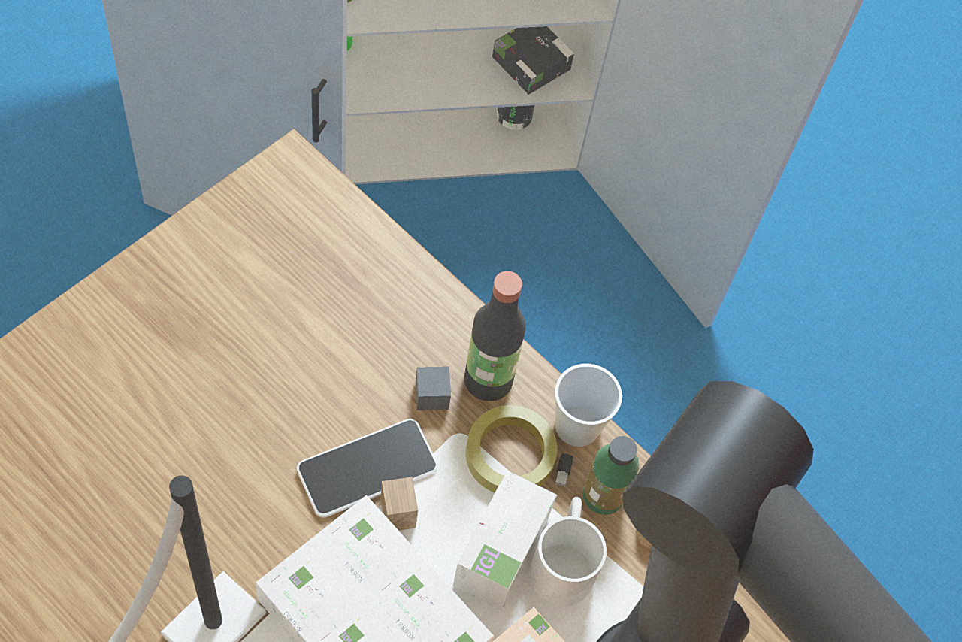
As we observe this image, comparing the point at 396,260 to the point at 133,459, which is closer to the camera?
the point at 133,459

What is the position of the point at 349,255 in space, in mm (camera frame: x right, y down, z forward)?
(-165, -83, 1849)

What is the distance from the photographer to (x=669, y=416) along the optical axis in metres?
2.61

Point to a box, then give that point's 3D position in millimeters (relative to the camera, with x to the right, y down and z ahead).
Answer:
(503, 540), at (25, 239, 1603)

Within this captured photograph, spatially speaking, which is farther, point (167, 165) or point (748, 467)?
point (167, 165)

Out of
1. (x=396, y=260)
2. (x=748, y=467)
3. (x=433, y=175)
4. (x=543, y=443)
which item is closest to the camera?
(x=748, y=467)

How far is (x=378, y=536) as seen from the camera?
5.277ft

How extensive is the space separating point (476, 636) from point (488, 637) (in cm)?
1.3

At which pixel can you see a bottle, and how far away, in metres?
(611, 476), 1.624 metres

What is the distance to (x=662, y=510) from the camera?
1132 mm

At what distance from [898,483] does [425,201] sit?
1.00 metres

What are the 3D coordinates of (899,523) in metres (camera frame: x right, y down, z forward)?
(0.726, 0.351, 2.549)

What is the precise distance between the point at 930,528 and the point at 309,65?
1327 mm

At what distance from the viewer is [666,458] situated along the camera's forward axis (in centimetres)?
113.4

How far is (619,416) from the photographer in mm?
2601

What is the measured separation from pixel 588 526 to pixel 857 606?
21.12 inches

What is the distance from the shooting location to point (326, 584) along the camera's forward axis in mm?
1577

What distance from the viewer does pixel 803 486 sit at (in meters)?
2.57

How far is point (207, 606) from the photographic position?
1.52 m
